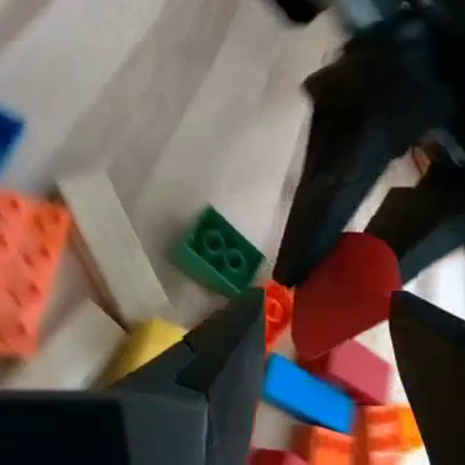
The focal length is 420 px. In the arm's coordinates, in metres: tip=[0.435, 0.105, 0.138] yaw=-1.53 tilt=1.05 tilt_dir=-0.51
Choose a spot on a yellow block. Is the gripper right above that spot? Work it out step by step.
Yellow block: at (155, 335)
Going straight down, the gripper lands at: (121, 370)
Error right in the picture: about 0.001 m
Error up in the picture: about 0.012 m
Picture right, in the arm's axes = (cos(yaw), sin(yaw)) = (cos(-1.53), sin(-1.53)) = (0.041, -0.999)
Picture up, in the arm's axes = (-sin(yaw), cos(yaw)) = (0.999, 0.041)
Move = error right * picture right + error up * picture up = 0.001 * (0.041, -0.999) + 0.012 * (0.999, 0.041) = (0.012, -0.001) m
Target = tip + move = (0.435, 0.105) + (0.012, -0.001) = (0.447, 0.104) m
Length of the move = sqrt(0.012^2 + (-0.001)^2) = 0.012 m
Lined up (within 0.02 m)? 0.012 < 0.02, so yes
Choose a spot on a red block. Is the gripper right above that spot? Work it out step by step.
Red block: at (348, 367)
Going straight down, the gripper lands at: (121, 370)
Error right in the picture: about 0.134 m
Error up in the picture: about 0.015 m
Picture right, in the arm's axes = (cos(yaw), sin(yaw)) = (cos(-1.53), sin(-1.53)) = (0.041, -0.999)
Picture up, in the arm's axes = (-sin(yaw), cos(yaw)) = (0.999, 0.041)
Move = error right * picture right + error up * picture up = 0.134 * (0.041, -0.999) + 0.015 * (0.999, 0.041) = (0.020, -0.133) m
Target = tip + move = (0.435, 0.105) + (0.020, -0.133) = (0.455, -0.028) m
Length of the move = sqrt(0.020^2 + (-0.133)^2) = 0.134 m
Lined up (within 0.02 m)? 0.134 >= 0.02, so no
